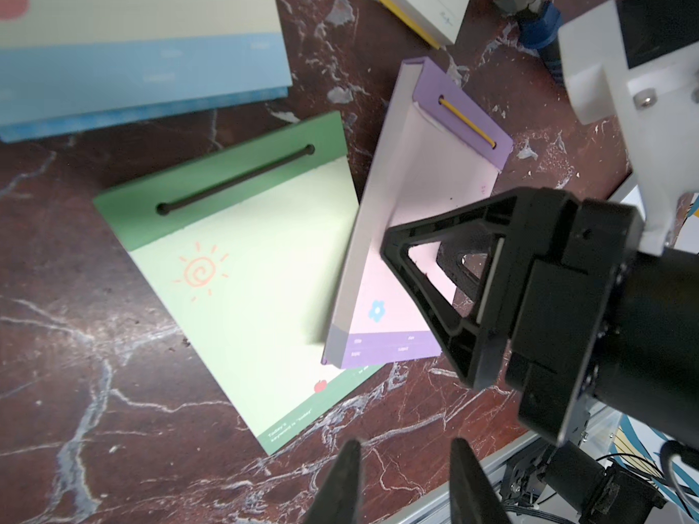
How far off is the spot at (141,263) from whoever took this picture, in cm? 13.8 cm.
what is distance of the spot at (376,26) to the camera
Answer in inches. 6.4 in.
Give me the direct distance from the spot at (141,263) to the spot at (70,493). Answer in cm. 10.8 cm.
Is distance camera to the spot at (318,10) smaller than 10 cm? Nope.
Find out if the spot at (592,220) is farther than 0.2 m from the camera Nope.
